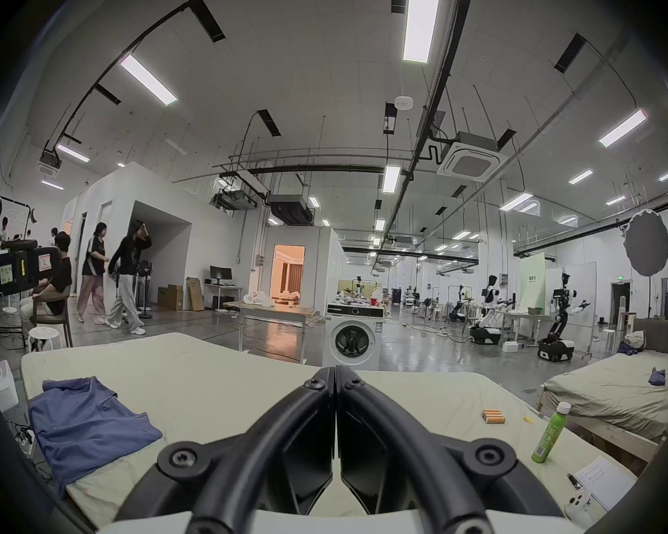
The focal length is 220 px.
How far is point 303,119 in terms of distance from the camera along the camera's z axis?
5027 mm

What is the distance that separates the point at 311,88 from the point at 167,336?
537.8cm

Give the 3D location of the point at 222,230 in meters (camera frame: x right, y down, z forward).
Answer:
(-3.582, -1.197, 6.395)

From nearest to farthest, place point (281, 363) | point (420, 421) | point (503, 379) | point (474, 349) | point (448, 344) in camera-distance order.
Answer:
point (420, 421) < point (281, 363) < point (503, 379) < point (474, 349) < point (448, 344)

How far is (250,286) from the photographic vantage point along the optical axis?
684.7 centimetres

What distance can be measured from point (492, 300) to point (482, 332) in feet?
2.508

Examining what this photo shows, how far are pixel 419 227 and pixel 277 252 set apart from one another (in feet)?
20.278

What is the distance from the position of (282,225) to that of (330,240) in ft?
6.097

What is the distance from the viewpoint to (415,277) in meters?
8.349

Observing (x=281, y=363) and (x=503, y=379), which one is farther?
(x=503, y=379)

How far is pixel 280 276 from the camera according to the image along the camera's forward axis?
7.865m

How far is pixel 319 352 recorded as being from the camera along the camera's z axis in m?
3.272

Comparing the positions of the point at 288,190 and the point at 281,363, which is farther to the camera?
the point at 288,190

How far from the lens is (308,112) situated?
186.60 inches

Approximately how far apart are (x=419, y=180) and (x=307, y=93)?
17.110ft

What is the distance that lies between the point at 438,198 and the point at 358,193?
3528 mm

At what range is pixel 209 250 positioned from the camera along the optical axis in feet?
19.233

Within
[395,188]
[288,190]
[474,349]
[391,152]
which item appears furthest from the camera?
[288,190]

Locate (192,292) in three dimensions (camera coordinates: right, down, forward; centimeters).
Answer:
(-381.3, 64.2, 505.5)

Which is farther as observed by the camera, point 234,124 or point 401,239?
point 401,239

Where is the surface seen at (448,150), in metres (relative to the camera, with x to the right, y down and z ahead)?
(1.863, -1.934, 2.931)

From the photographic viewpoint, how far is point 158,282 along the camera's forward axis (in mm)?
5002

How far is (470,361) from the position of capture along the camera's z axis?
2845 mm
